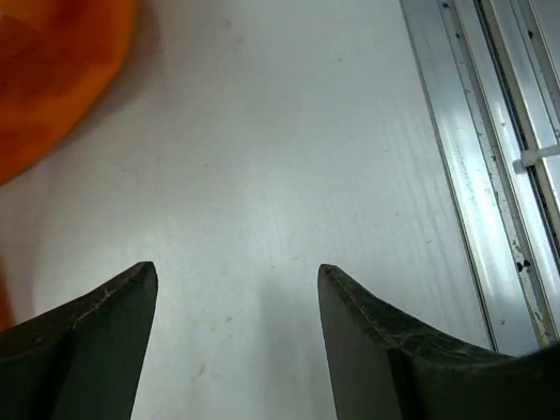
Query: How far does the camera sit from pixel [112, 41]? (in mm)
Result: 268 mm
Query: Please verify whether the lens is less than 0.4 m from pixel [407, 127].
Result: Yep
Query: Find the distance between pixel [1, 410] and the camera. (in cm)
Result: 5.8 cm
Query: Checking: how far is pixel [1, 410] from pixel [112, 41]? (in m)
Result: 0.261 m
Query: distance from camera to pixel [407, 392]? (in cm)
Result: 6.5 cm
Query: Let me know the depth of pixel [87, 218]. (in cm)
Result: 27.5 cm
